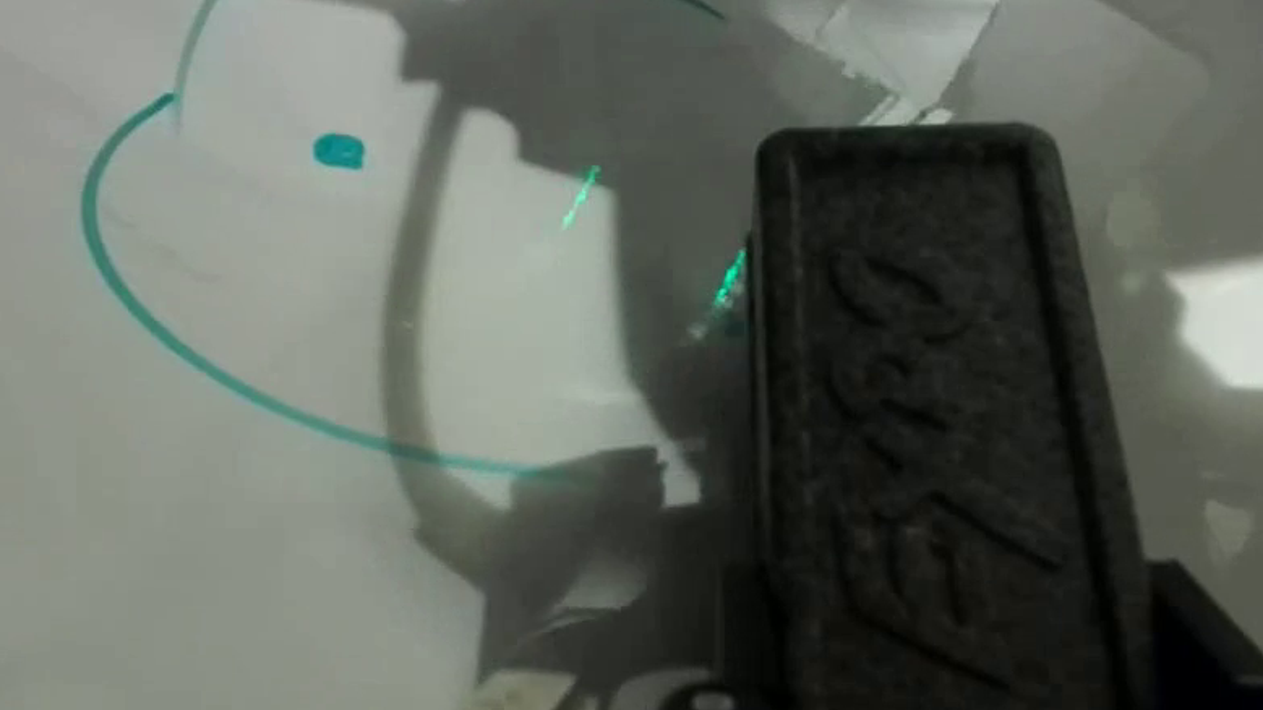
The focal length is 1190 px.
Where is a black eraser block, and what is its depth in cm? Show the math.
Pixel: (949, 537)
Endpoints: (759, 536), (1125, 482)
Apparent size = sqrt((1125 - 759)**2 + (536 - 482)**2) = 370 px
Physical size ~ 4.8 cm
Distance from the camera = focal length * physical size / apparent size = 1190 * 4.8 / 370 = 15.4 cm
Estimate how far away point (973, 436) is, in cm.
15.8
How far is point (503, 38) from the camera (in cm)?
25.4
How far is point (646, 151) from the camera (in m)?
0.250
